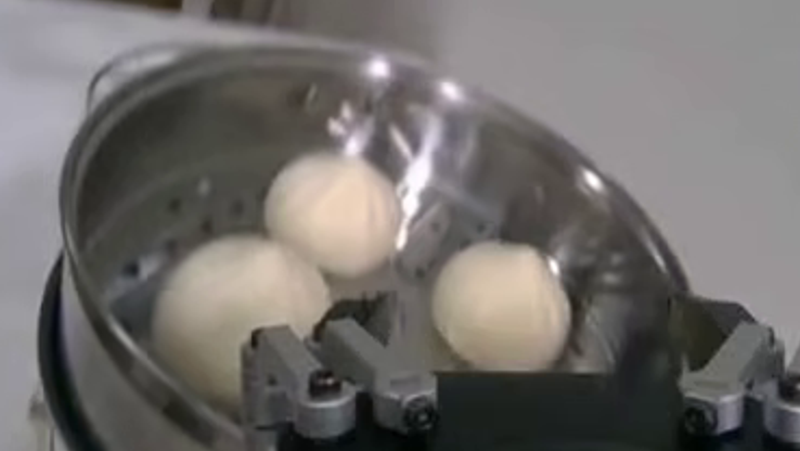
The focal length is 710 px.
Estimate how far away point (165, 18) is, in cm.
79.2
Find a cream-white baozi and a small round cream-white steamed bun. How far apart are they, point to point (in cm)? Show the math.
Cream-white baozi: at (332, 213), depth ≈ 37.8 cm
Small round cream-white steamed bun: at (501, 306), depth ≈ 36.4 cm
Offset across the image ≈ 10.1 cm
Depth offset = 37.8 − 36.4 = 1.4 cm
Distance = √(offset across the image² + depth offset²) = √(10.1² + 1.4²) = 10.2 cm
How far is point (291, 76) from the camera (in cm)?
41.4
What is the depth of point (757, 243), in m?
0.56
